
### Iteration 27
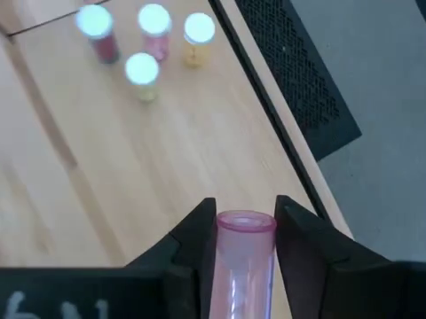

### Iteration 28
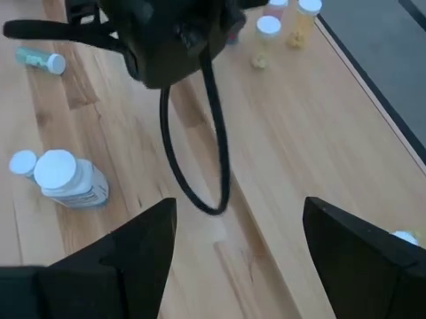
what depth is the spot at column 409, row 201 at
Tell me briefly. 0.302 meters or so.
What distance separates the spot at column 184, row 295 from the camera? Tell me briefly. About 0.305 meters from the camera.
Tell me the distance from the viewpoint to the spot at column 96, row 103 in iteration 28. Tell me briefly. Roughly 0.393 meters from the viewpoint.
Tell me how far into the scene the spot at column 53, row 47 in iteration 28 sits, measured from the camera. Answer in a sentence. It's about 0.430 meters away.
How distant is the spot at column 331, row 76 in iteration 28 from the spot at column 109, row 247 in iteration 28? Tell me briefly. Roughly 0.366 meters.
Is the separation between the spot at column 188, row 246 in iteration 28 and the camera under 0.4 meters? yes
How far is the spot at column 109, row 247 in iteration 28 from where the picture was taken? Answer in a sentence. The camera is 0.068 meters from the spot at column 109, row 247 in iteration 28.
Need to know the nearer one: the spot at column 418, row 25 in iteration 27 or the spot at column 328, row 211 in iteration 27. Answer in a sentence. That's the spot at column 328, row 211 in iteration 27.
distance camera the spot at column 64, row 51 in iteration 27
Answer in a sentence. The depth is 0.286 meters.
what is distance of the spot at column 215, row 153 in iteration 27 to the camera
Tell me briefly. 0.300 meters, roughly.
